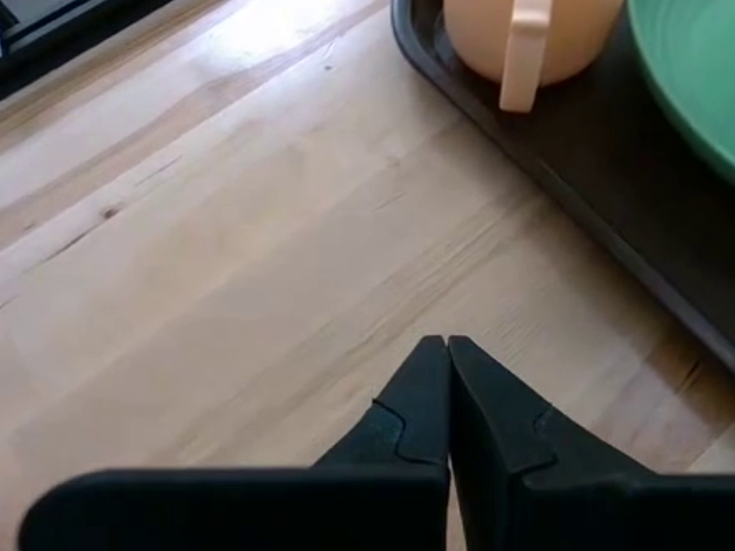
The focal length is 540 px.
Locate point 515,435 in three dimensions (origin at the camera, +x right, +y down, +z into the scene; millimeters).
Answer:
(18, 20, 65)

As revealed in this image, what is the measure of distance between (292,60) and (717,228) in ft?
0.757

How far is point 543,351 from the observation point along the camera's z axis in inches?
8.51

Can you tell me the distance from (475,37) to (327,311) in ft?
0.474

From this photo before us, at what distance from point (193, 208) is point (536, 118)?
6.83 inches

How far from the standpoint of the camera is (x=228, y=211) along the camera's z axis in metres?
0.263

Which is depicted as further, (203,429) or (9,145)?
(9,145)

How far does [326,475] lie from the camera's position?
0.109 ft

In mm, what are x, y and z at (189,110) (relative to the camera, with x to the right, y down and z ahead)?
(-94, -88, 293)

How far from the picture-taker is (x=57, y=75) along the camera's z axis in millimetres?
315

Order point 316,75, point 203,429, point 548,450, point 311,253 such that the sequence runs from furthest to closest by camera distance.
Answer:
point 316,75 → point 311,253 → point 203,429 → point 548,450

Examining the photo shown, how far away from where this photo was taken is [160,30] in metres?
0.321

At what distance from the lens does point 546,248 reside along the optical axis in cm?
23.5

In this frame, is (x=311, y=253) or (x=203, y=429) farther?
(x=311, y=253)

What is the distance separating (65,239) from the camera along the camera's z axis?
0.878 ft

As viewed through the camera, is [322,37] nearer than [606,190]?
No

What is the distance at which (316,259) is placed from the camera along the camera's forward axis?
0.808 feet

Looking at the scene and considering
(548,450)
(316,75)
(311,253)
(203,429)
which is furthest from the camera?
(316,75)

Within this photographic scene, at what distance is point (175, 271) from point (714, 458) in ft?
0.777

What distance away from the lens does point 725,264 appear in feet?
0.714

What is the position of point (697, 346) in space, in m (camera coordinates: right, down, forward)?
(0.134, 0.029, 0.209)

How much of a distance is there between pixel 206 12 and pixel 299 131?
11.3 cm

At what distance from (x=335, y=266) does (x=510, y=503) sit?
18.7 centimetres
